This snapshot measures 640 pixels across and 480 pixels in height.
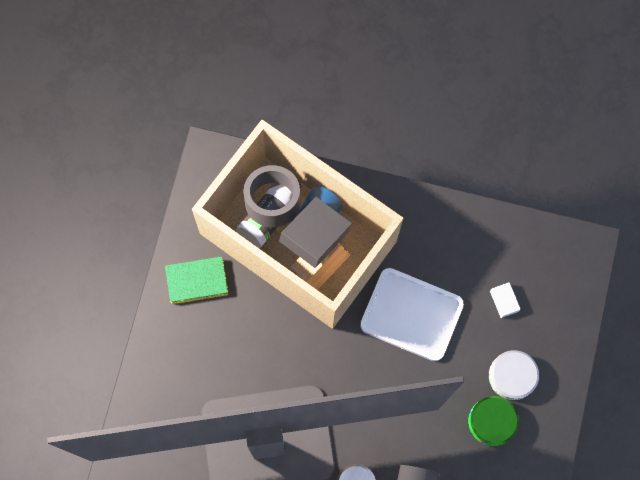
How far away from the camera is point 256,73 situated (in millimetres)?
3274

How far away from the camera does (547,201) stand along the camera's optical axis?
3197 millimetres

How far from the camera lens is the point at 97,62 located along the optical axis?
10.751 feet

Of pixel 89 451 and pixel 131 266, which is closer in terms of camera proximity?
pixel 89 451

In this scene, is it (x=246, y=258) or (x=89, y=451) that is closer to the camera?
(x=89, y=451)

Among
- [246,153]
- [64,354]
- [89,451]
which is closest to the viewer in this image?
[89,451]

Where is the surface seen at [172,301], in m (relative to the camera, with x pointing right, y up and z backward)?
(-0.264, -0.110, -2.228)

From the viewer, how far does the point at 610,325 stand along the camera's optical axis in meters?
3.121

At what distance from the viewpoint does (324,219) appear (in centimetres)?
213.7

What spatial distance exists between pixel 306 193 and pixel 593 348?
59.2 centimetres

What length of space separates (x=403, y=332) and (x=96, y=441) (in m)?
0.675

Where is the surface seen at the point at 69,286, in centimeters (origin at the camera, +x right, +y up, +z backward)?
(-63.0, -11.7, -313.1)

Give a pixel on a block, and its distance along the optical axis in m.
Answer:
(505, 300), 2.235 m

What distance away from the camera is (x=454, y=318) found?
2234 millimetres

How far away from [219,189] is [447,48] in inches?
52.13

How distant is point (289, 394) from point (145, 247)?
3.479 ft

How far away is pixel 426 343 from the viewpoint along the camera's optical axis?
7.334 feet

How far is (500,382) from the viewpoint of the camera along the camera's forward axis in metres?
2.188
